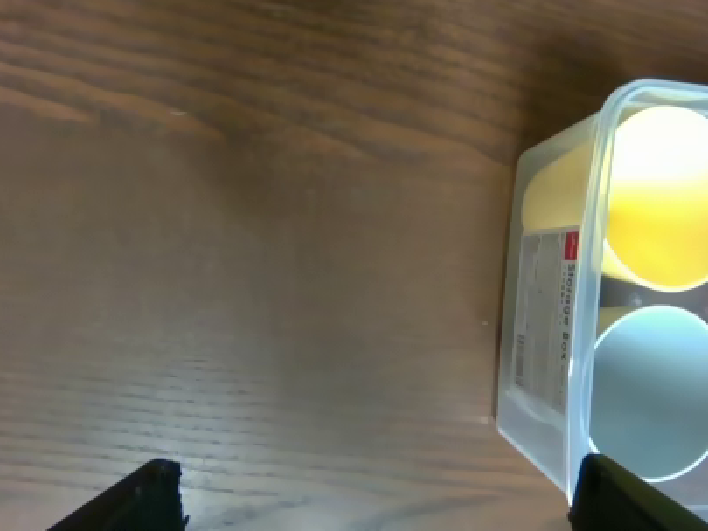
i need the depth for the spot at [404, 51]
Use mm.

304mm

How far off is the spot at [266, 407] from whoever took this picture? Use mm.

292mm

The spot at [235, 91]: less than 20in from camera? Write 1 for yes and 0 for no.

1

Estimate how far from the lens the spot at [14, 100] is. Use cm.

26.7cm

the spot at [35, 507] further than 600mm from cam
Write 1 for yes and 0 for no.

0

